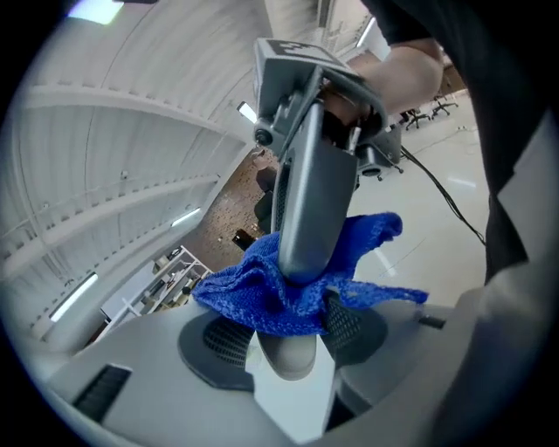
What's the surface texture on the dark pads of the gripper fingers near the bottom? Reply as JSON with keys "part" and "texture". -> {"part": "gripper finger pads", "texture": "small raised bumps or grid"}
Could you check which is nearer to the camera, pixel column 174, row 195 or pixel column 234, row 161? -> Pixel column 174, row 195 sits closer.
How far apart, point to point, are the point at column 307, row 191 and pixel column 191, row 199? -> They're about 4.73 meters apart.
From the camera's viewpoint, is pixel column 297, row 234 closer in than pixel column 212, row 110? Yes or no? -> Yes
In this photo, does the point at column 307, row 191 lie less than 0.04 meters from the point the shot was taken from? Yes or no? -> No
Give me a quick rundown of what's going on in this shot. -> A gripper is holding a crumpled cloth up close to the camera, with a grey mechanical device and someone's hand and arm just behind it. The background is a big indoor space with a ribbed white ceiling, strip lights, shelving on one side and office chairs in the distance. The view is a round fisheye with dark corners and looks tilted.
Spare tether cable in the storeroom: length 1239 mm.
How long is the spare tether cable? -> 1239 mm
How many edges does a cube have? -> A cube has 12 edges.
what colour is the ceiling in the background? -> The ceiling is white.
